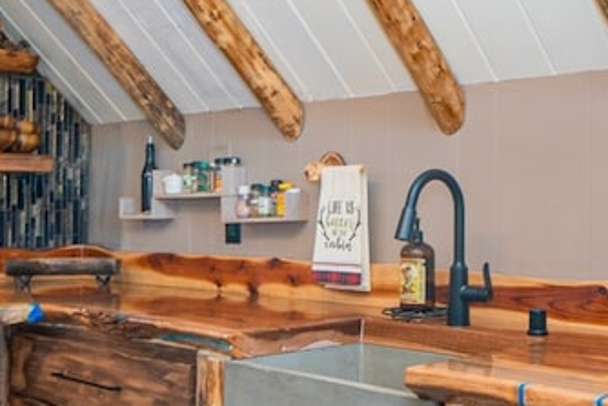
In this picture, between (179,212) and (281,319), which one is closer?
(281,319)

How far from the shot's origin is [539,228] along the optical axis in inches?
89.4

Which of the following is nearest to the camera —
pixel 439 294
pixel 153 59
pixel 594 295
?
pixel 594 295

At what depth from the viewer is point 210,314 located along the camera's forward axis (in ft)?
8.33

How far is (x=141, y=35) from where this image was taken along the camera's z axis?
3211 mm

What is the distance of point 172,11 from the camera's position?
301cm

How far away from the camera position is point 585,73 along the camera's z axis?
2.17 m

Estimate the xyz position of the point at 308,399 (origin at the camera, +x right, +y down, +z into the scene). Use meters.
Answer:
(0.01, 0.42, 1.84)

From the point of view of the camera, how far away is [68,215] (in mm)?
3903

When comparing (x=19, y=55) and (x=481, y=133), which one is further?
(x=19, y=55)

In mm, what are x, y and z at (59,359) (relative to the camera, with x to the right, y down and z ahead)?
(-734, 474, 2697)

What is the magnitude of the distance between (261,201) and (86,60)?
3.46 feet

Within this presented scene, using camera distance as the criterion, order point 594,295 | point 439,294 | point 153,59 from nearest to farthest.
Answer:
point 594,295
point 439,294
point 153,59

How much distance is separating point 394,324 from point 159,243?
149 cm

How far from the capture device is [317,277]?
281cm

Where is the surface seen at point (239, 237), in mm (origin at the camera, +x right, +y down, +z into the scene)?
(-236, 129, 3236)

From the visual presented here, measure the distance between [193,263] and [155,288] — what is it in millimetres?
200

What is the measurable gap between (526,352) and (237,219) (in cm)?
144

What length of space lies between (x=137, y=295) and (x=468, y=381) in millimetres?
1895

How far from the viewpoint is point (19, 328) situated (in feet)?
9.55

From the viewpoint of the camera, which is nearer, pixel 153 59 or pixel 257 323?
pixel 257 323

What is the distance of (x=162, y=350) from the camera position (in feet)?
7.68

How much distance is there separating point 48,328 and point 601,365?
178 centimetres
